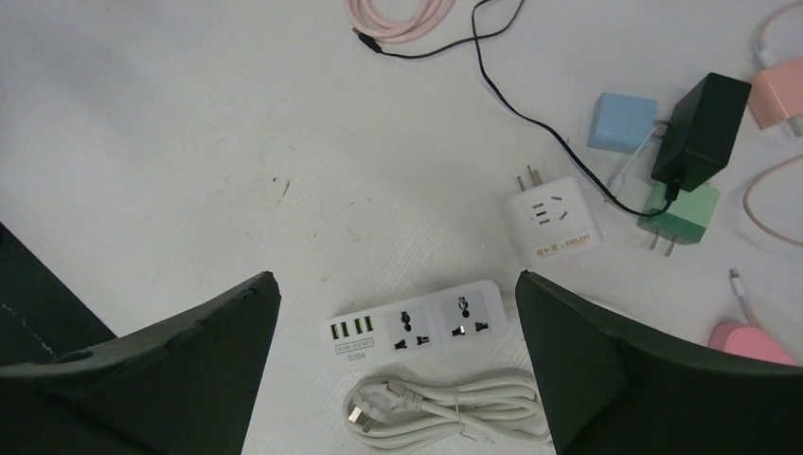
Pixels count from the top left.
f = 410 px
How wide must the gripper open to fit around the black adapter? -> From the image, the width of the black adapter is estimated at 5.1 cm.
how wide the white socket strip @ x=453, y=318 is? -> In reality, the white socket strip @ x=453, y=318 is 4.7 cm wide.
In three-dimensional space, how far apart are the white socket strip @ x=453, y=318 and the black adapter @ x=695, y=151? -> The estimated distance from the black adapter @ x=695, y=151 to the white socket strip @ x=453, y=318 is 21.0 cm.
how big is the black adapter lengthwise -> The physical length of the black adapter comes to roughly 8.2 cm.
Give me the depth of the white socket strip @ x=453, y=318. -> Looking through the camera, the white socket strip @ x=453, y=318 is about 33.3 cm away.
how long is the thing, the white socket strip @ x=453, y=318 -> The actual length of the white socket strip @ x=453, y=318 is close to 15.5 cm.
